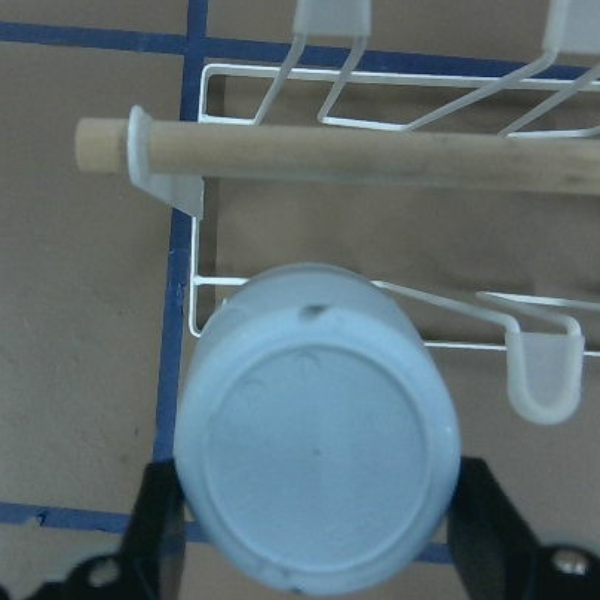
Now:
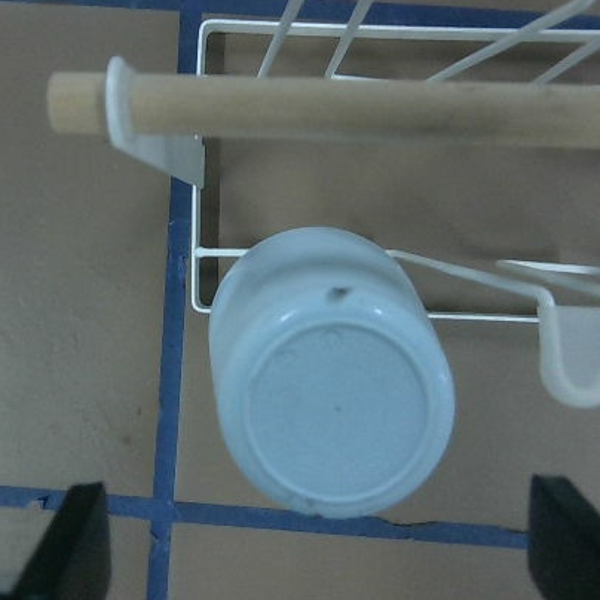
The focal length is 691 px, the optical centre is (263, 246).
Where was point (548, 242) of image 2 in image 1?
[525, 276]
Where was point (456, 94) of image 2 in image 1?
[432, 143]
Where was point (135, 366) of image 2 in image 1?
[134, 388]
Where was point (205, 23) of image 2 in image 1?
[207, 66]
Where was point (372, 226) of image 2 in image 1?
[360, 258]
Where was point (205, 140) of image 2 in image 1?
[207, 177]
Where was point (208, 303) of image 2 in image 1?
[201, 329]
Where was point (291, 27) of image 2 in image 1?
[290, 73]
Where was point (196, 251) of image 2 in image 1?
[195, 279]
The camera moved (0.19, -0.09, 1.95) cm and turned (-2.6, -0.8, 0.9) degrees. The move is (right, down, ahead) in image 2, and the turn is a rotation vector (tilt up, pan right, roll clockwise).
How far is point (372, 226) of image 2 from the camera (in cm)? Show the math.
In image 1: (360, 258)
Lens distortion: small
With the camera's turn undone = (360, 258) rotated by (2.6, 0.8, -0.9) degrees = (370, 225)
Parallax in x = 370 - 372 = -2 px, too small to triangulate
Depth ~ 31.8 cm
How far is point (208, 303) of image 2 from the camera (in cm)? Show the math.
In image 1: (201, 329)
Lens distortion: small
With the camera's turn undone = (201, 329) rotated by (2.6, 0.8, -0.9) degrees = (212, 298)
Parallax in y = 298 - 303 = -5 px, too small to triangulate
Depth ~ 31.9 cm
